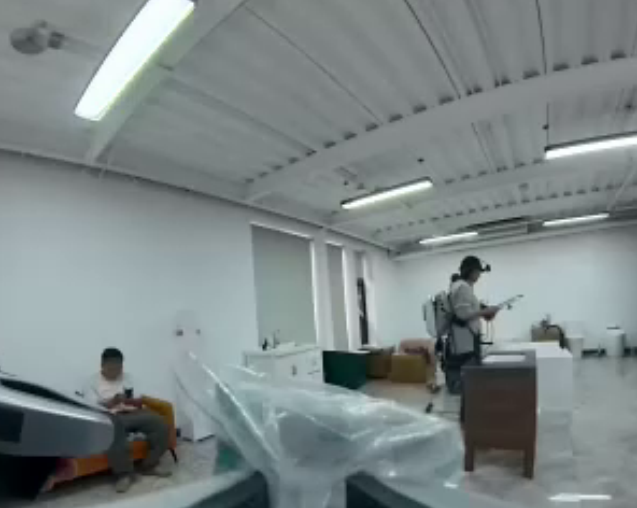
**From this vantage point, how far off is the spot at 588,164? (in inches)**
142.9 in

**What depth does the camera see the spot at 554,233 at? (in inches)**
203.2 in

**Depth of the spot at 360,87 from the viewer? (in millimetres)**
2588 mm

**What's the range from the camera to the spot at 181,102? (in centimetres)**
246.3 cm

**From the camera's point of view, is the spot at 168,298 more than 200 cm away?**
yes

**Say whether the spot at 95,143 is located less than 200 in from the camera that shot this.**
yes

